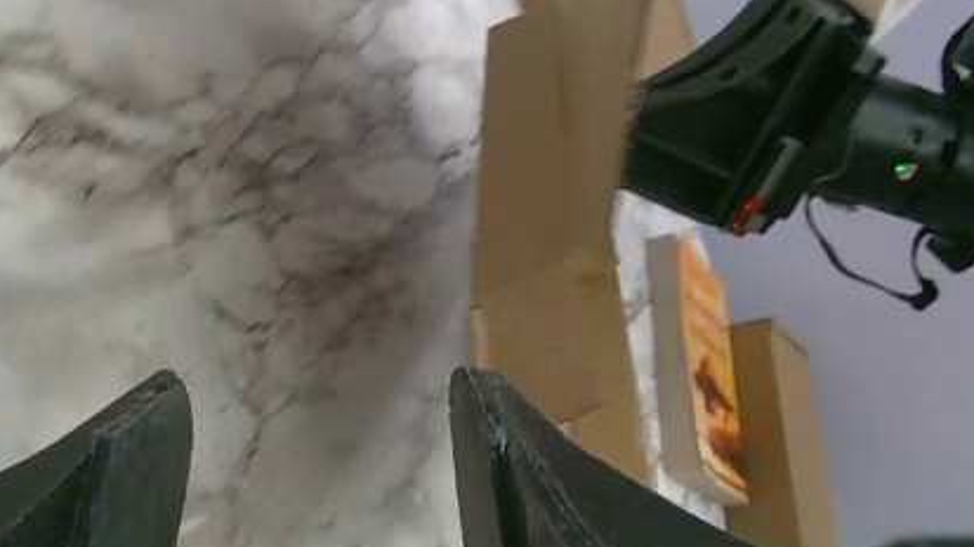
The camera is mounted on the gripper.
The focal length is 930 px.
Work out how far left or right the box at (569, 168) is from the claw.
A: right 2.4 inches
B: left 2.4 inches
Answer:
A
Along the tool's pointing axis, how far past the tip is the box at (569, 168)?
A: 3.5 inches
B: 2.1 inches
Answer:
A
